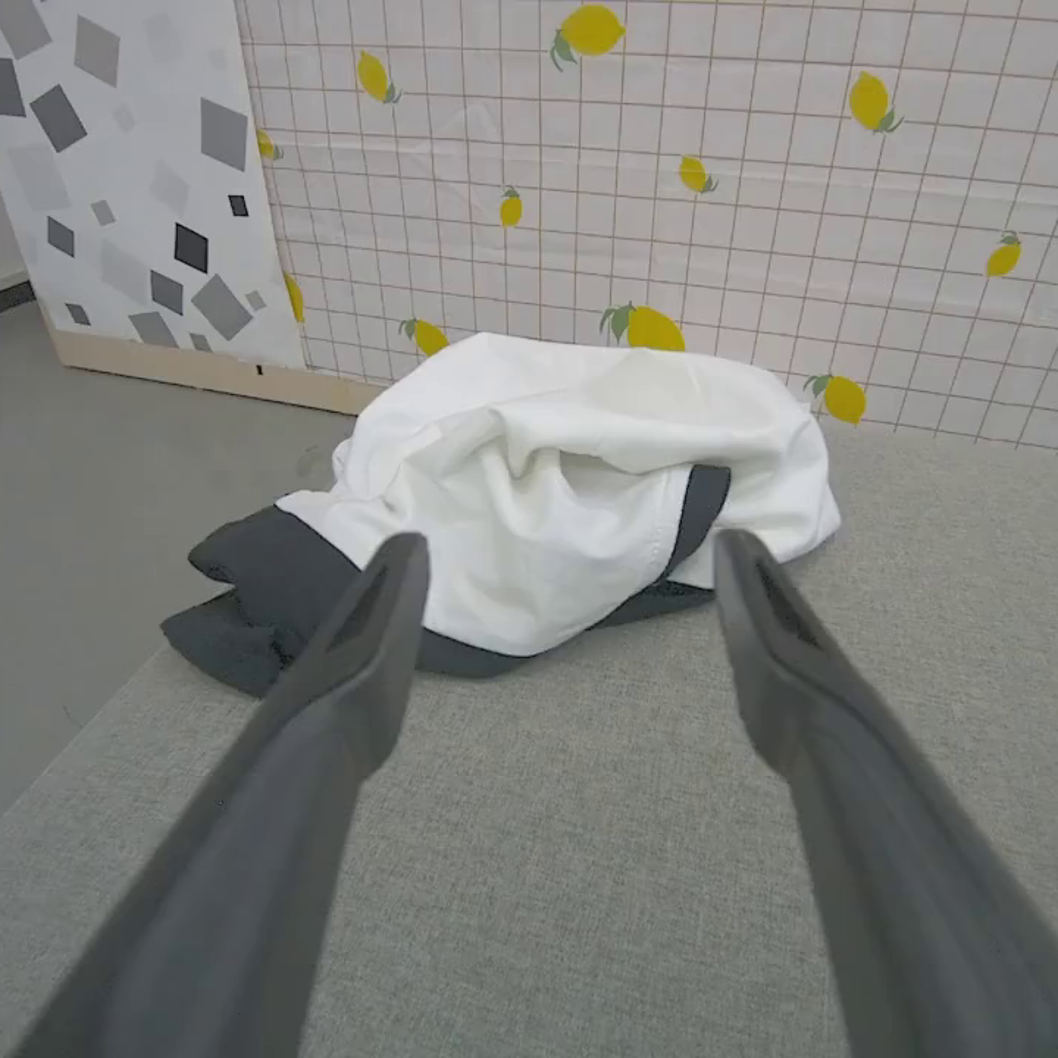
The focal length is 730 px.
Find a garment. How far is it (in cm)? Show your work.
Location: (526, 450)
Edge pixels: (335, 552), (795, 400)
Size in the image = √((795 − 335)² + (552 − 400)²) = 484 px
Real size ≈ 20.6 cm
Distance = focal length × real size / size in the image = 730 × 20.6 / 484 = 31.1 cm
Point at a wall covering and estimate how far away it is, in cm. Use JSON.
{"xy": [958, 207], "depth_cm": 80.4}
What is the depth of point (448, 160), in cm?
95.4
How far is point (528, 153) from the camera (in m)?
0.916
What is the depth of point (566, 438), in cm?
28.4
